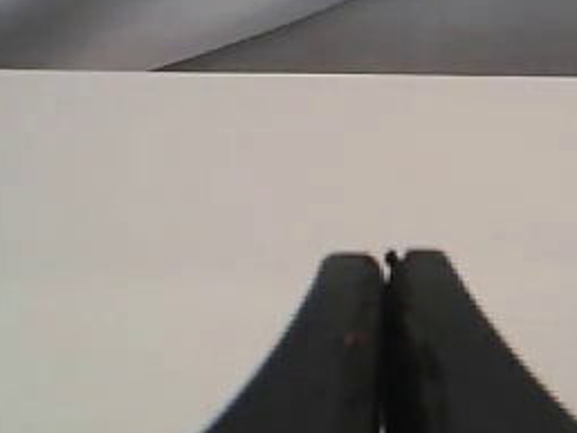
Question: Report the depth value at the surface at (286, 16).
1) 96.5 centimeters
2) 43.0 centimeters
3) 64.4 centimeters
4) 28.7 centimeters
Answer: 1) 96.5 centimeters

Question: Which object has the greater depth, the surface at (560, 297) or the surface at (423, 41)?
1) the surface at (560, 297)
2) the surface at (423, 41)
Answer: 2) the surface at (423, 41)

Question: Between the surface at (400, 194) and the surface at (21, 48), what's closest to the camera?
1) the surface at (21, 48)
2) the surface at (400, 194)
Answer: 2) the surface at (400, 194)

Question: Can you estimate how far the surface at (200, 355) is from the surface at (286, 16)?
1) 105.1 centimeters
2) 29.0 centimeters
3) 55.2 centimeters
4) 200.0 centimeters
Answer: 3) 55.2 centimeters

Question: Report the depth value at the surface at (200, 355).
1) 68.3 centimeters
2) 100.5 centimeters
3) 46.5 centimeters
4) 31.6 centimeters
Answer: 3) 46.5 centimeters

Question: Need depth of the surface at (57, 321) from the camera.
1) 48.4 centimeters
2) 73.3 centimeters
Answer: 1) 48.4 centimeters

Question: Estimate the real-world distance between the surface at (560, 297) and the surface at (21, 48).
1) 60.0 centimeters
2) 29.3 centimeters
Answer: 1) 60.0 centimeters

